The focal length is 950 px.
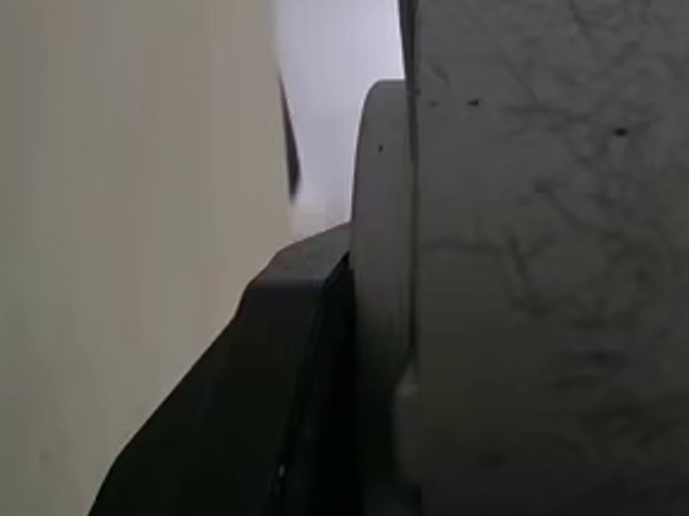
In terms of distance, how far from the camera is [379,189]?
8.7cm

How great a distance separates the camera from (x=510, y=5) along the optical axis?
0.266 feet

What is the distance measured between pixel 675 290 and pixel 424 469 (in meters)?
0.022

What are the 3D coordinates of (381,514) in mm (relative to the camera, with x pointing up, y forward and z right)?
(-20, 78, 3)

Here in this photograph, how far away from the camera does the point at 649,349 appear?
0.215ft

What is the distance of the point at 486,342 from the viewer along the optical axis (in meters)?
0.067

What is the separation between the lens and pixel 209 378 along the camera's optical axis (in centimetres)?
7.6

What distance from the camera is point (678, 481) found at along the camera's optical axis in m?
0.065

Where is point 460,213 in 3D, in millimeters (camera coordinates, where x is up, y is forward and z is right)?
(3, 71, 9)

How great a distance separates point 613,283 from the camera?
0.067 meters

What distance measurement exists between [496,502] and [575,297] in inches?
0.60

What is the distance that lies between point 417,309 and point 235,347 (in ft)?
0.051

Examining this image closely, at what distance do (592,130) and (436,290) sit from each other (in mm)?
18

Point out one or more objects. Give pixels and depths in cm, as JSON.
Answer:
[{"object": "lid", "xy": [381, 304], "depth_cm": 7.8}]

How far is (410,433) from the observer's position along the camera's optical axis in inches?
2.68
